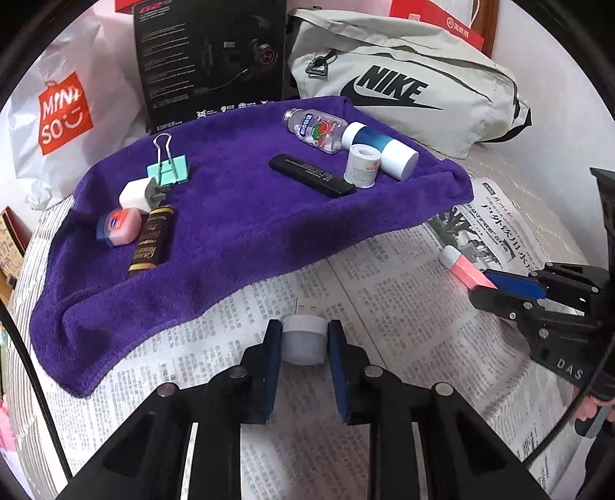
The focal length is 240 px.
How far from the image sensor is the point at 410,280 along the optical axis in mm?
151

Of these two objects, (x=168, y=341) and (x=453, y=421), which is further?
(x=168, y=341)

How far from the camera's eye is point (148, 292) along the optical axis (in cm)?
10.2

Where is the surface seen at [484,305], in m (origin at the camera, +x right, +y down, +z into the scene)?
(0.129, 0.027, 0.131)

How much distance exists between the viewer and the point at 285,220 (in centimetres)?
12.3

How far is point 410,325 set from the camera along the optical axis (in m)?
0.133

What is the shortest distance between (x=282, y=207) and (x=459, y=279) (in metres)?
0.149

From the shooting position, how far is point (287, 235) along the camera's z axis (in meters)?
0.126

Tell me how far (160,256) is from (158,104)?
26.4 cm

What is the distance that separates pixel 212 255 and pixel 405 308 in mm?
118

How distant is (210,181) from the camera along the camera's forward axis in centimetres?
19.3

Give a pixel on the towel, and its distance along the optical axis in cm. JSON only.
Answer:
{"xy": [238, 215], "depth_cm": 17.0}

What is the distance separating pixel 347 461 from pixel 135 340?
0.137 metres

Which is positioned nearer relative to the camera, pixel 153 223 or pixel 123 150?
pixel 153 223

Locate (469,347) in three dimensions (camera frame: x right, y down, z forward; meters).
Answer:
(0.110, 0.054, 0.123)

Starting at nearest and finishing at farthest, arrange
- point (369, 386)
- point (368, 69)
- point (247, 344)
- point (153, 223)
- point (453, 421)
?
point (453, 421) → point (369, 386) → point (247, 344) → point (153, 223) → point (368, 69)

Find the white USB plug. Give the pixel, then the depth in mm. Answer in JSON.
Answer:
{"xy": [303, 340], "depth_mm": 106}

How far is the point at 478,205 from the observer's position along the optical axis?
208 millimetres

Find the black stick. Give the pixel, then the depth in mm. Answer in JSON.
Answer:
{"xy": [311, 176], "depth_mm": 186}

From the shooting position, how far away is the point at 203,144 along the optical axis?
22.6 centimetres
